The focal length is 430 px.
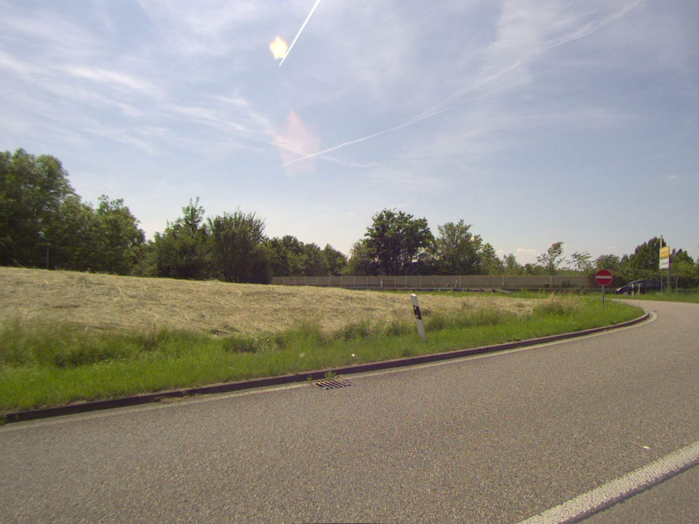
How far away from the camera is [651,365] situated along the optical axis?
677 centimetres

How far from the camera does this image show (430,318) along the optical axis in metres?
10.6

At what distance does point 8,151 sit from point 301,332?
35.0 m

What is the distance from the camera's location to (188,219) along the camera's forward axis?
132 ft

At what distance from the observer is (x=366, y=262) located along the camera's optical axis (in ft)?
198

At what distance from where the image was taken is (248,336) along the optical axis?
9.03 metres

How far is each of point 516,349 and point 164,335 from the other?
6657 mm

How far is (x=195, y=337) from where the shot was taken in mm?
8223

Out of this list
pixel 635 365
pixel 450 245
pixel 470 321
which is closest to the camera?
pixel 635 365

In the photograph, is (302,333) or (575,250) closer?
(302,333)

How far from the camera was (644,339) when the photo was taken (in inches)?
370

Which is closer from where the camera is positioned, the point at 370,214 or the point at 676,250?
the point at 370,214

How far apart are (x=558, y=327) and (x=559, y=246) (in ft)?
160

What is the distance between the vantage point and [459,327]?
30.1ft

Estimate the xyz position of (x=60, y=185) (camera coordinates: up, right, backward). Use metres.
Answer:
(5.98, -23.55, -34.98)

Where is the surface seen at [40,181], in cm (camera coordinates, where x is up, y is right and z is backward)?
(595, -2378, -3303)

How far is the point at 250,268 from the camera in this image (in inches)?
1588

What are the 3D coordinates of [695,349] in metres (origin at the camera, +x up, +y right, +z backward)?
(-1.60, 6.61, -8.23)

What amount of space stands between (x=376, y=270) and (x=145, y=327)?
164ft

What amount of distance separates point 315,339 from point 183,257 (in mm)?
29601

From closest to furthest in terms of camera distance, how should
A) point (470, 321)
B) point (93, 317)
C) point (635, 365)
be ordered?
point (635, 365) → point (93, 317) → point (470, 321)

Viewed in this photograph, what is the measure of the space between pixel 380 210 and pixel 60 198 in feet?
123

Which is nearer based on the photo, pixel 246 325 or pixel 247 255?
pixel 246 325
